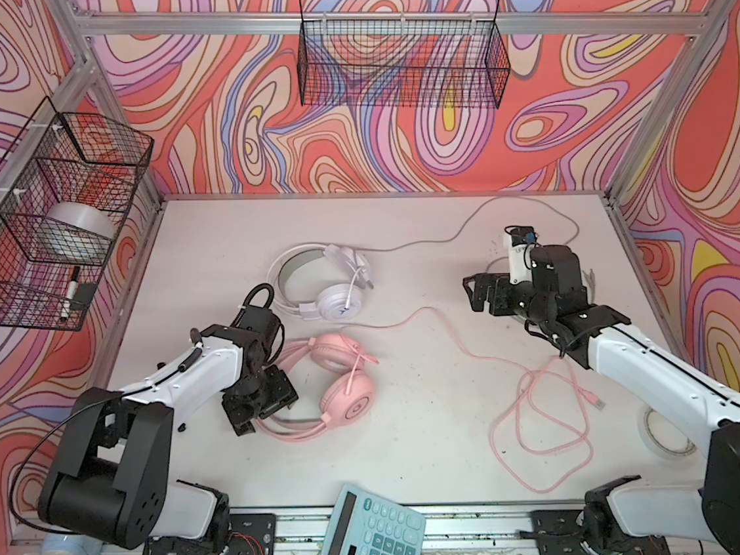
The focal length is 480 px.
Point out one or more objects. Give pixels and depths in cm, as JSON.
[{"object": "teal calculator", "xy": [370, 538], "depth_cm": 72.7}, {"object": "grey tape roll", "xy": [86, 233], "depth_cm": 71.5}]
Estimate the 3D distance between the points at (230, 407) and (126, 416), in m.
0.330
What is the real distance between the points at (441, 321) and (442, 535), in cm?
38.6
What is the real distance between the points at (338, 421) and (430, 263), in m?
0.456
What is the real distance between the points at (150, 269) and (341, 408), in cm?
57.6
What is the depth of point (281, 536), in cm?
75.7
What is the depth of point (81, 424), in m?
0.446
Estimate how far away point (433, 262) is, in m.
1.115
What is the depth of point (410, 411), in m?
0.884
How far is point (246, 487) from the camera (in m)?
0.826
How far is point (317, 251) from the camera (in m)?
1.077
